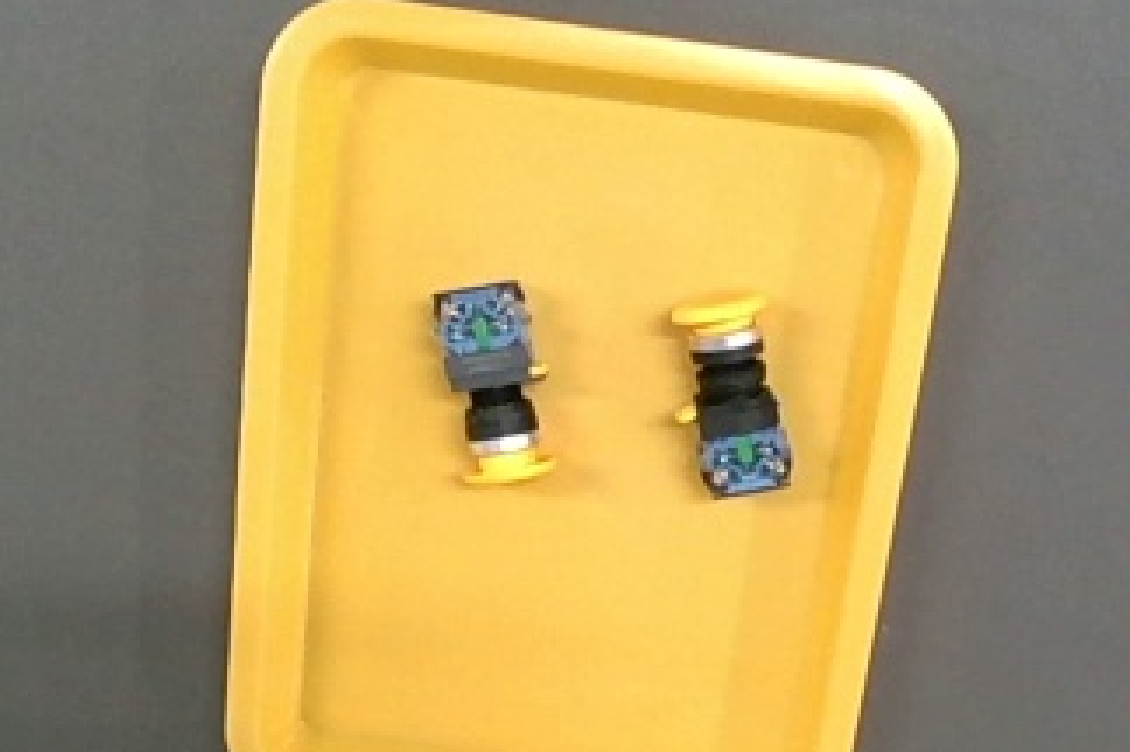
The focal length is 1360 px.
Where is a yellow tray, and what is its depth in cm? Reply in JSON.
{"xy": [596, 655], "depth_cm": 59.7}
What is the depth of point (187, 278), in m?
0.557
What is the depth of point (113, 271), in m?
0.556
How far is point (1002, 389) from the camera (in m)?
0.566
